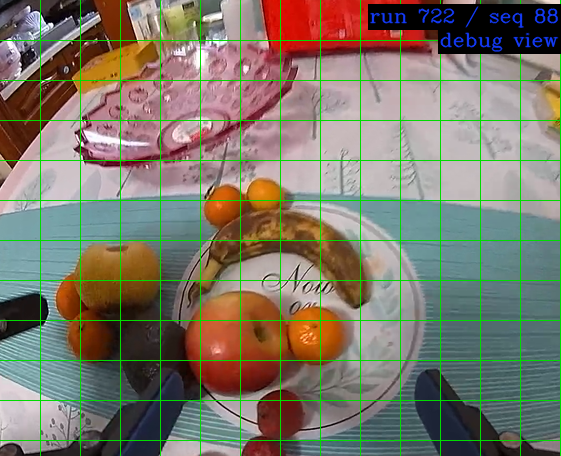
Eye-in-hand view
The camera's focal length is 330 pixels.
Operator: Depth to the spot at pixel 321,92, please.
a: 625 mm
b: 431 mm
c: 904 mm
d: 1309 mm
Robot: b
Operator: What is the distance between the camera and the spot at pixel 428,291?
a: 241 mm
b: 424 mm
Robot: a
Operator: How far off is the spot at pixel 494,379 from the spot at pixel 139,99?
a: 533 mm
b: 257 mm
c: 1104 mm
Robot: a
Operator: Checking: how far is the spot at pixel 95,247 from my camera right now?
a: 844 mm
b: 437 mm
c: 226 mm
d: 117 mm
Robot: c
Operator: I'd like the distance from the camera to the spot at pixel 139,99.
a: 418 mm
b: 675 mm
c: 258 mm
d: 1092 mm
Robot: a
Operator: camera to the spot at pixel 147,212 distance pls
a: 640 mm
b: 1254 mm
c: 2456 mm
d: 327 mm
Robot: d
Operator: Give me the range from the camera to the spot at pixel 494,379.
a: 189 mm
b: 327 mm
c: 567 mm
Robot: a
